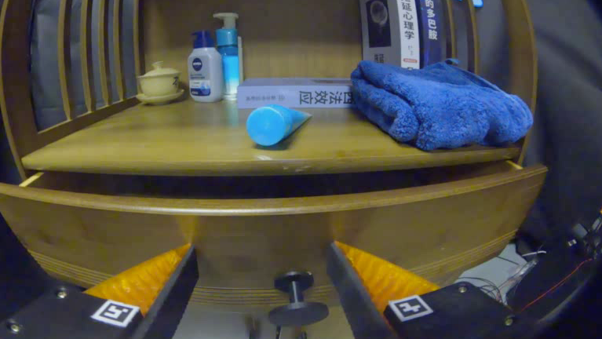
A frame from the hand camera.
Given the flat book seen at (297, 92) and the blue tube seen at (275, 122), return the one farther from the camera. The flat book.
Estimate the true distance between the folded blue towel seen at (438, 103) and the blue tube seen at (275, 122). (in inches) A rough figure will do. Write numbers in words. Five inches.
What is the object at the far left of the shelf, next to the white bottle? It is a small cream-coloured lidded cup on a saucer.
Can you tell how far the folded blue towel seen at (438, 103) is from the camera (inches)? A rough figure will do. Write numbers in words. Seven inches.
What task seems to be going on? The gripper seems to be opening or closing the wooden drawer by its knob.
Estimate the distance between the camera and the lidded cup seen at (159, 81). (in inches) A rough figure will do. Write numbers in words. Fourteen inches.
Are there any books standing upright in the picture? Yes, at the back right.
